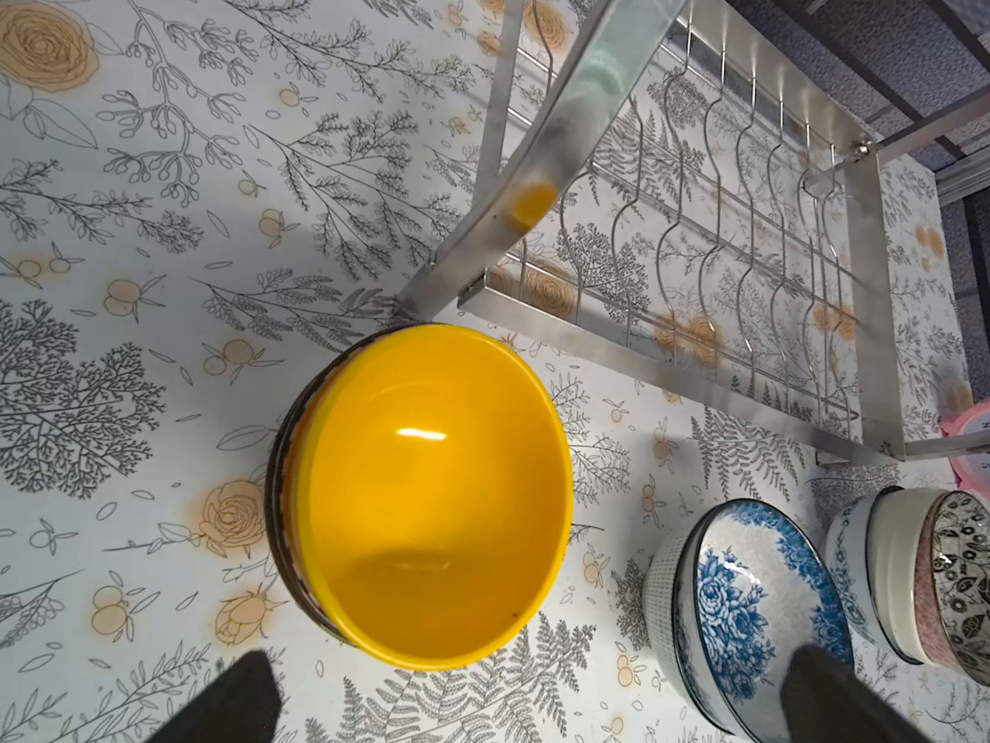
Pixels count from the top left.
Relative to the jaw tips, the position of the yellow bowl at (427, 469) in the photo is higher.
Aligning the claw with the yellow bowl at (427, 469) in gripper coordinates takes 4.2 centimetres to the left and 4.9 centimetres down.
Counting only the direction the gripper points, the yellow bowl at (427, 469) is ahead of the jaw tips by 12.4 centimetres.
